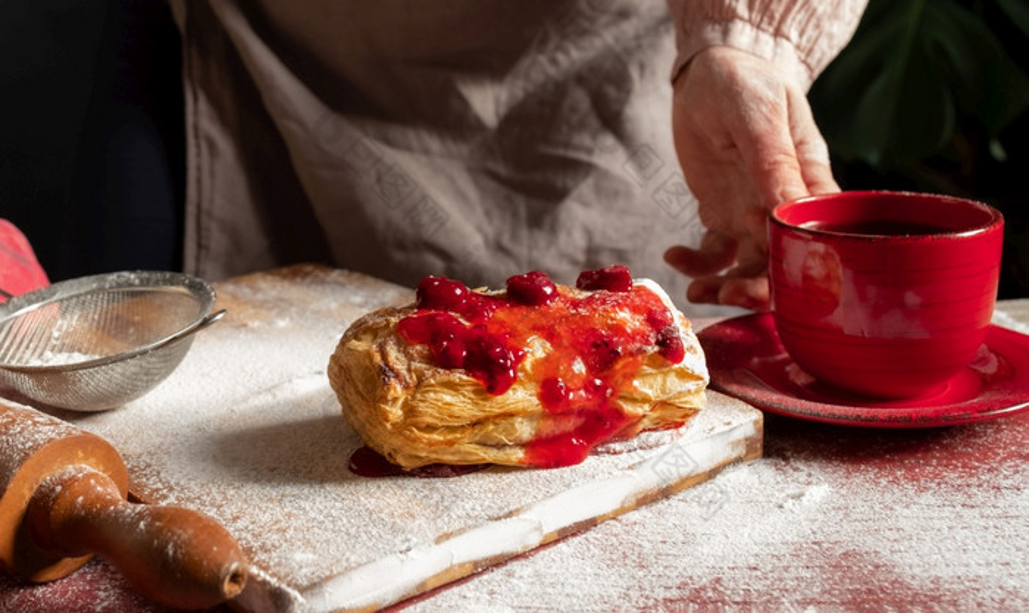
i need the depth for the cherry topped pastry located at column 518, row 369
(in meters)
0.578

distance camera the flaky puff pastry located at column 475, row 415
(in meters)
0.574

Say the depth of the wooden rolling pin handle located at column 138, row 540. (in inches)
19.6

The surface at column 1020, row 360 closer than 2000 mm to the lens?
Yes

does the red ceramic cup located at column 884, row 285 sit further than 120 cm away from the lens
No

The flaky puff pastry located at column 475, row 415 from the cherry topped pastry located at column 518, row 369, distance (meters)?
0.023

